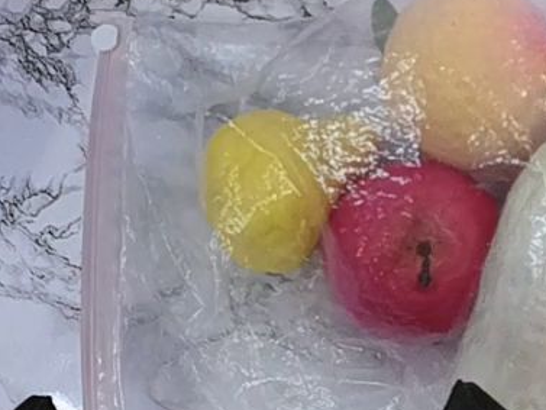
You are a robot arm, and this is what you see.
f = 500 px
How far away does the surface at (125, 63) sit from the point where this was shot? Give it in inches. around 9.2 inches
Work out how far the surface at (477, 158) is from the camera's viewpoint. Give it in inches. around 6.7 inches
depth of the surface at (375, 278)
Give it in inches. around 7.1 inches
Depth reading at the surface at (416, 212)? Give it in inches. around 7.2 inches
Which is further into the scene, the surface at (216, 193) or the surface at (535, 264)? the surface at (216, 193)
